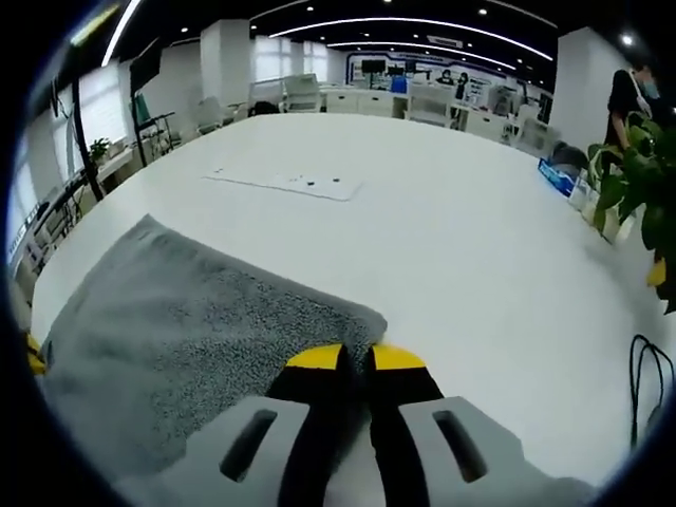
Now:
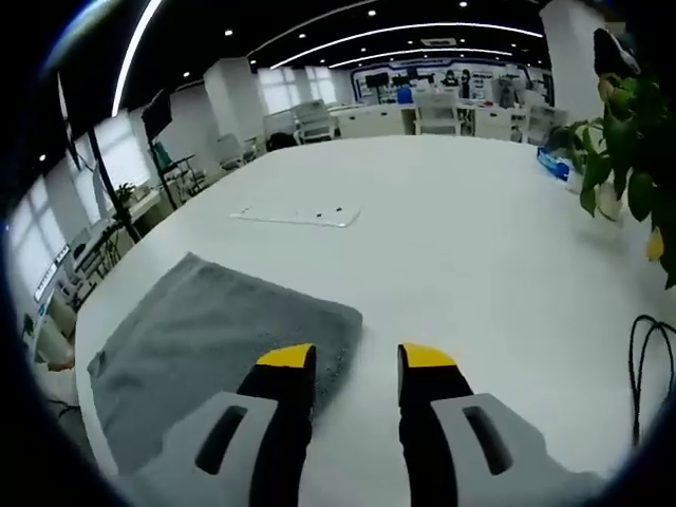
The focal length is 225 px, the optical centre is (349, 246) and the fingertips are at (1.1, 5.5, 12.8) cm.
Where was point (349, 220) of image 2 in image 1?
[348, 193]
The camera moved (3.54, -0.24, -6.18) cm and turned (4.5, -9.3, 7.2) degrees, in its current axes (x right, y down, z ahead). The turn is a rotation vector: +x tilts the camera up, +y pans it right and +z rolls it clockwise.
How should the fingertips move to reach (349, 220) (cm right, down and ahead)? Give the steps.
In image 1: (348, 193)
Lens distortion: small
With the camera's turn undone = (348, 193) rotated by (-4.5, 9.3, -7.2) degrees = (379, 209)
Parallax in x = 379 - 349 = 30 px
Pixels from centre = 379 - 349 = 30 px
Depth = (focal length * move right - pixels from centre * move ahead) / parallax = (225 * 3.54 - 30 * (-6.18)) / 30 = (796.5 - (-185.4)) / 30 = 981.9 / 30 = 32.7 cm
Right of the camera ~ -0.1 cm
Down from the camera ~ -3.9 cm
Offset = (right, down, depth) - fingertips = (-0.1, -3.9, 32.7) - (1.1, 5.5, 12.8) = (-1.2, -9.4, 19.9) cm
Between the fingers? no
